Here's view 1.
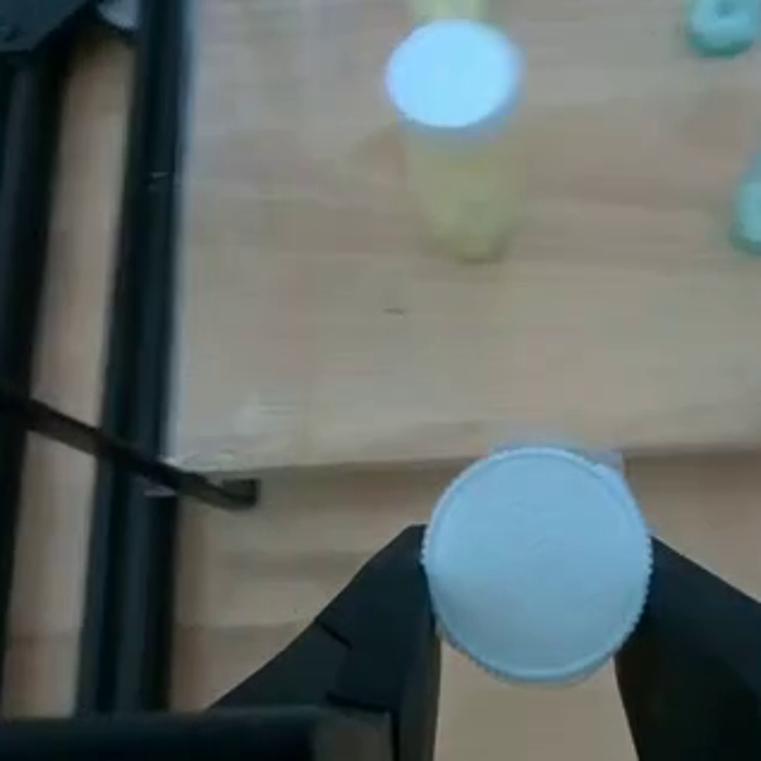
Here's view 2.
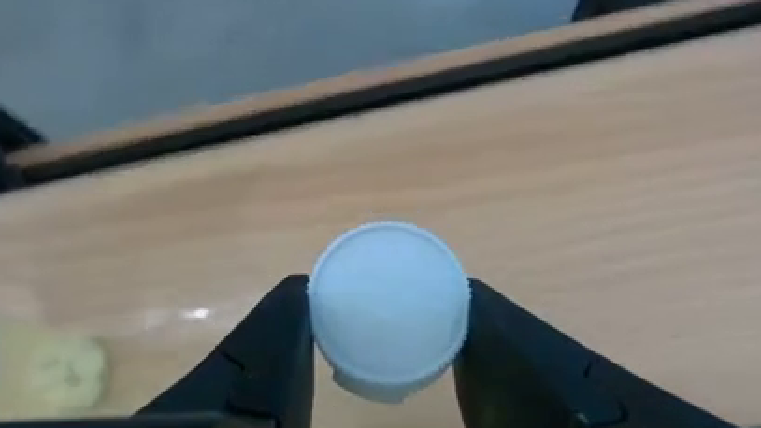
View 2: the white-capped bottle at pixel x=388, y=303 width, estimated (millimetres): 26
